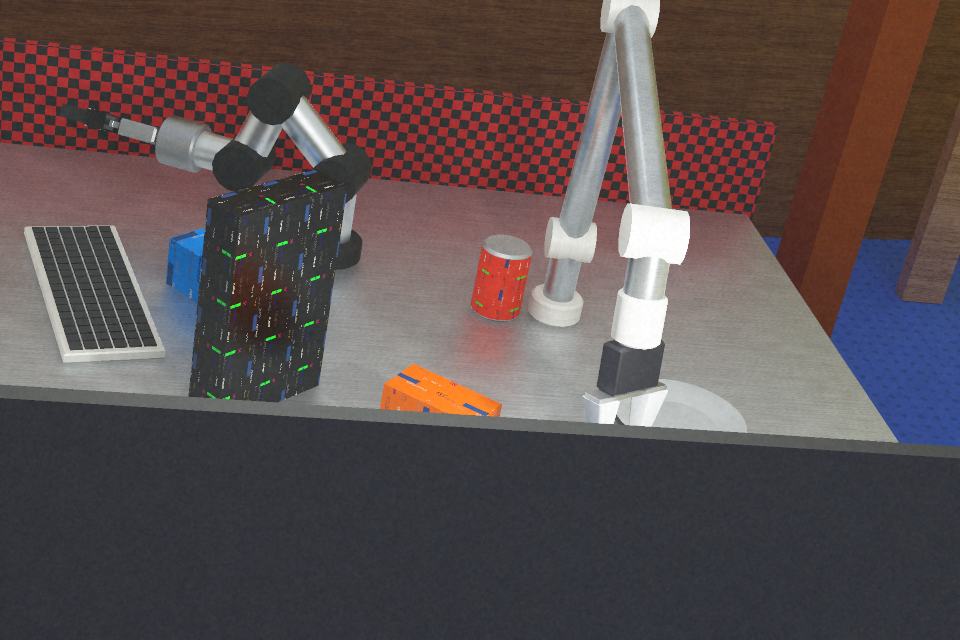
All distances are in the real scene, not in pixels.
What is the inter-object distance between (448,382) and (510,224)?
2.212 feet

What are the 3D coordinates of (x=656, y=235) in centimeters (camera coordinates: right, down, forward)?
(19.2, -9.2, 168.1)

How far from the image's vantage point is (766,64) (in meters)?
4.699

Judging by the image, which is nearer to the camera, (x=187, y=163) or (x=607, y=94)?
(x=607, y=94)

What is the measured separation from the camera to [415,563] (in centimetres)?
139.2

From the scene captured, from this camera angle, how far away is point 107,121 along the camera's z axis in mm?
2306

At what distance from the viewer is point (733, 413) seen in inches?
83.93

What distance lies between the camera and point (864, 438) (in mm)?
2163

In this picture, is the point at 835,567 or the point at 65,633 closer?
the point at 65,633

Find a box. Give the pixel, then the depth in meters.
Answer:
[266, 288], 1.864 meters

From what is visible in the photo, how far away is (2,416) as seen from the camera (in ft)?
4.112

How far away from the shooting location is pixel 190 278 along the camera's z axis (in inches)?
85.14

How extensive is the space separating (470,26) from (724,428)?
8.087 ft

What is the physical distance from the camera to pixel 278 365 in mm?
1950

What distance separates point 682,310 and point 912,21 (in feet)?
4.467

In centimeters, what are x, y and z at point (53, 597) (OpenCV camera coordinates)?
(-37.2, 24.2, 135.2)

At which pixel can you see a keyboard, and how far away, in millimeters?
(92,294), 2106 millimeters

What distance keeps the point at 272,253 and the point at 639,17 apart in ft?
1.862

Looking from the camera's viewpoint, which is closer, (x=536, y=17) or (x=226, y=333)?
(x=226, y=333)
